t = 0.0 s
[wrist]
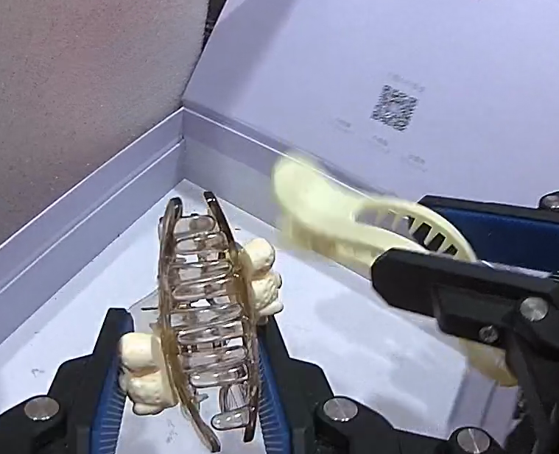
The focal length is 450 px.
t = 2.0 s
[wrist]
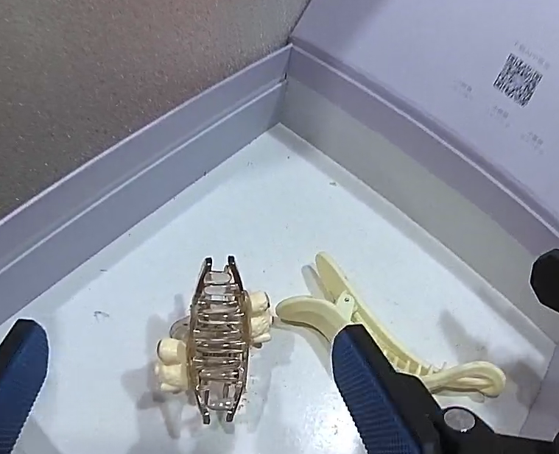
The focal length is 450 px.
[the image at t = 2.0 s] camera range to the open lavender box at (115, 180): 180 mm
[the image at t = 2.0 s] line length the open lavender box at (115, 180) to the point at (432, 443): 156 mm
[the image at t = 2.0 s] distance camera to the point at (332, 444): 173 mm
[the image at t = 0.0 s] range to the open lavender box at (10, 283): 181 mm
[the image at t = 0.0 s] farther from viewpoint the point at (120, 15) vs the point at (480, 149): the point at (480, 149)
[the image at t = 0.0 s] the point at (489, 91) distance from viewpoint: 204 mm
